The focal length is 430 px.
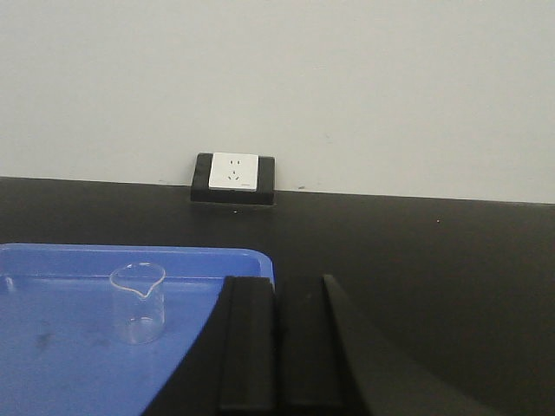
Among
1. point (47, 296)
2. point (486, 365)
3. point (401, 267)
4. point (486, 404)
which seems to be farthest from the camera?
point (401, 267)

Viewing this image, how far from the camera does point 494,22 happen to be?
0.744m

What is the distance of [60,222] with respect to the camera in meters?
0.647

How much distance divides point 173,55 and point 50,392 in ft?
1.927

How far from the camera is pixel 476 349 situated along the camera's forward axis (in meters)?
0.407

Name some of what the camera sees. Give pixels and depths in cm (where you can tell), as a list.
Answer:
- small clear glass beaker (139, 303)
- bright blue plastic tray (51, 364): 36.4 cm

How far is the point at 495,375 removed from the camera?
0.375 meters

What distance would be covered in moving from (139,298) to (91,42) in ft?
1.867

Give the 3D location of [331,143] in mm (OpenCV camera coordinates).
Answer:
(103, -96, 811)

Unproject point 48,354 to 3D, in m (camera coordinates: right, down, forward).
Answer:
(-0.199, 0.140, 0.377)

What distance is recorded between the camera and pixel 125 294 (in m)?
0.370

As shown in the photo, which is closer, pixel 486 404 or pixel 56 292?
pixel 486 404

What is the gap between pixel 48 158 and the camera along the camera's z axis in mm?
822

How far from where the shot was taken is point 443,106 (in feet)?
2.588

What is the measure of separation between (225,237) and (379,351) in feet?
1.789

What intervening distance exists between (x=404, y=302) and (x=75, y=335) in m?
0.338

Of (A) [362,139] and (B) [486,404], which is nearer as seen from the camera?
(B) [486,404]

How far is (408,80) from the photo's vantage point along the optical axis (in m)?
0.775
